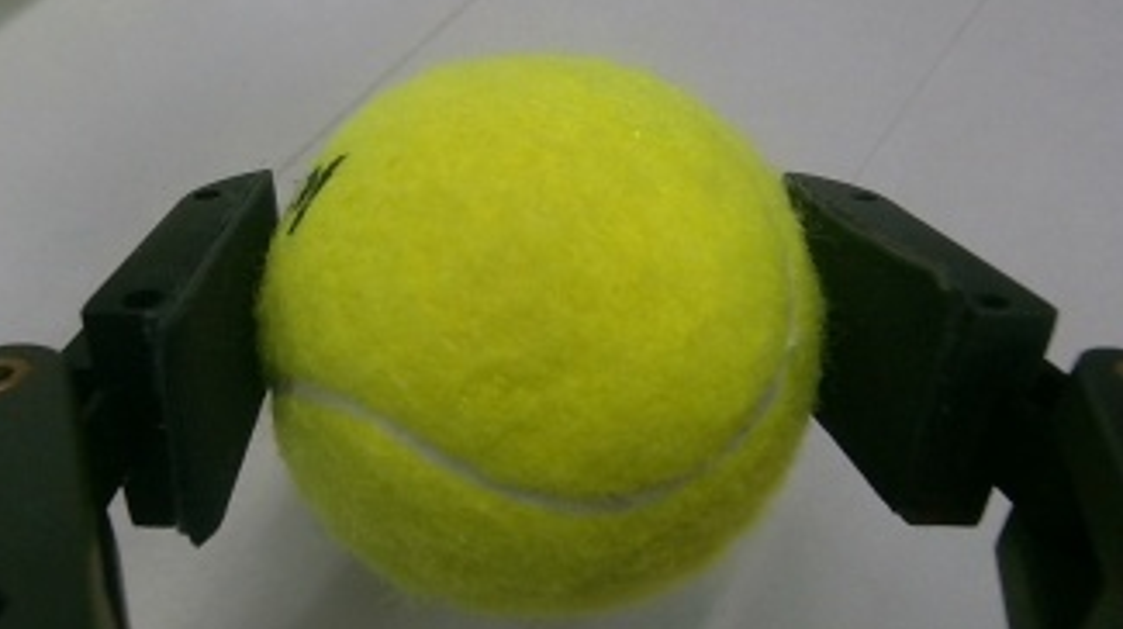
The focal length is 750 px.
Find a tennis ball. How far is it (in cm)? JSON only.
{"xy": [540, 305], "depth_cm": 7.5}
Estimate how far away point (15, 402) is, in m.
0.07
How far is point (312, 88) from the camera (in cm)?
16.1
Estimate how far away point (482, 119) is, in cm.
8.3
